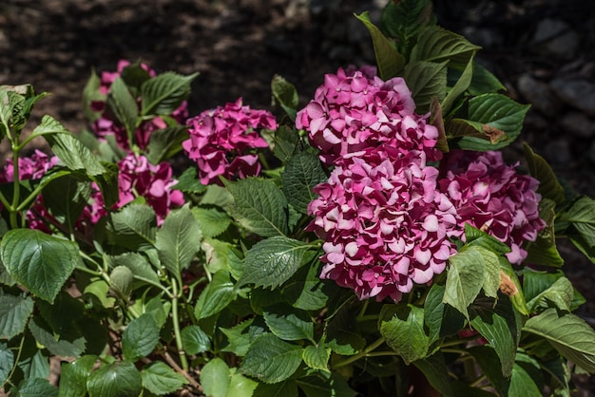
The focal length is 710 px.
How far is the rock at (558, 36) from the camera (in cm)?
342.2
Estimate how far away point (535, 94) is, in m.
3.213
